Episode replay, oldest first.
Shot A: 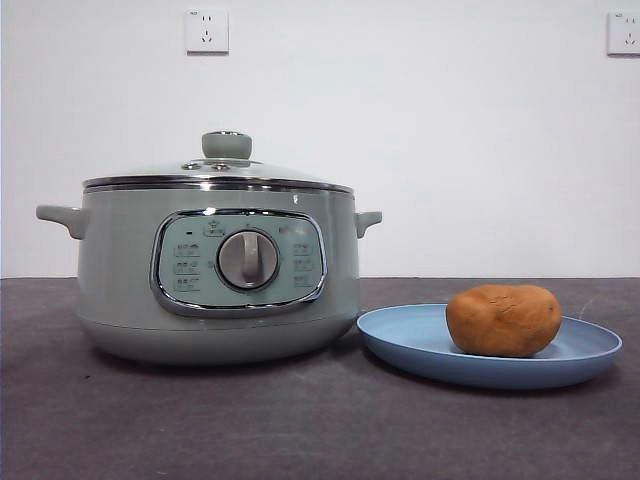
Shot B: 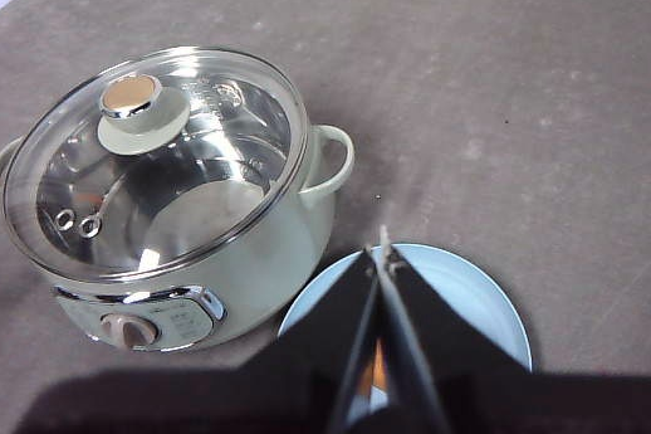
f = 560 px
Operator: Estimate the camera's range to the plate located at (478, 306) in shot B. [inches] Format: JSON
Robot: {"estimate_in": 18.7}
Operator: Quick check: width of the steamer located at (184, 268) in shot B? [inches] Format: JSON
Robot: {"estimate_in": 9.0}
